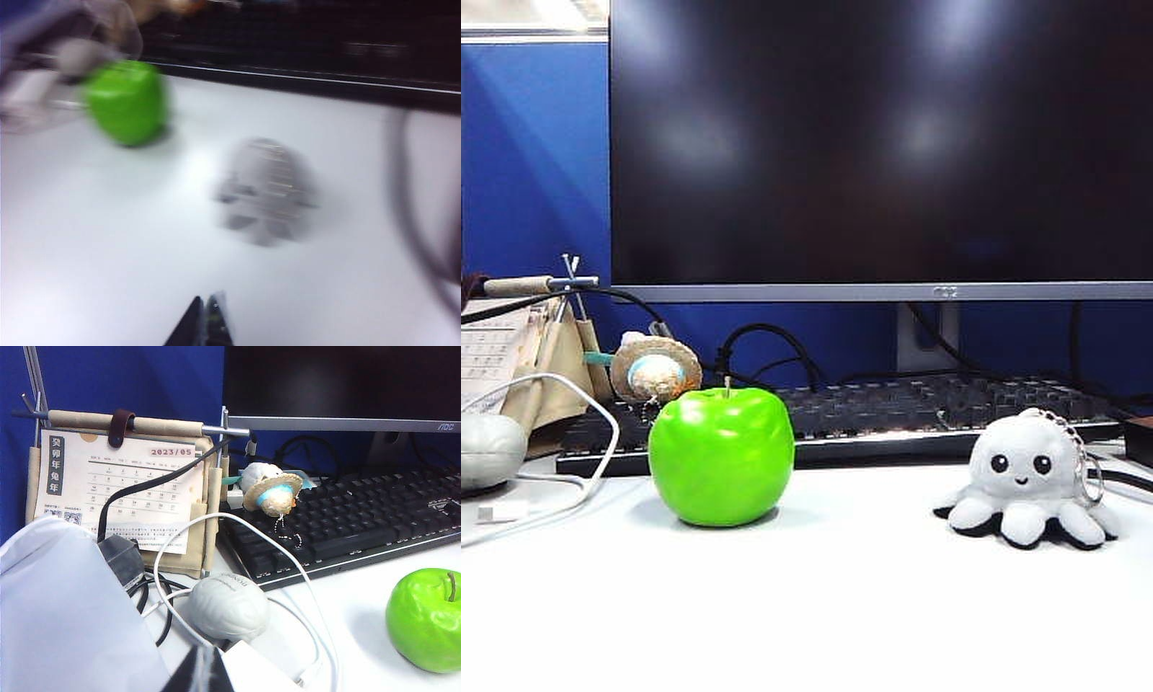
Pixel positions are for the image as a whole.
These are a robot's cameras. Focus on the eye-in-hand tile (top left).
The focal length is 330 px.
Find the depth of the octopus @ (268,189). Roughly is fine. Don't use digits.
Two hundred twenty-six millimetres.
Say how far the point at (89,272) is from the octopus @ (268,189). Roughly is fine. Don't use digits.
One hundred forty-nine millimetres.
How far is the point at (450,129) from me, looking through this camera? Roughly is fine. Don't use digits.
Three hundred four millimetres.
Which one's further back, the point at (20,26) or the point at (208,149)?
The point at (20,26).
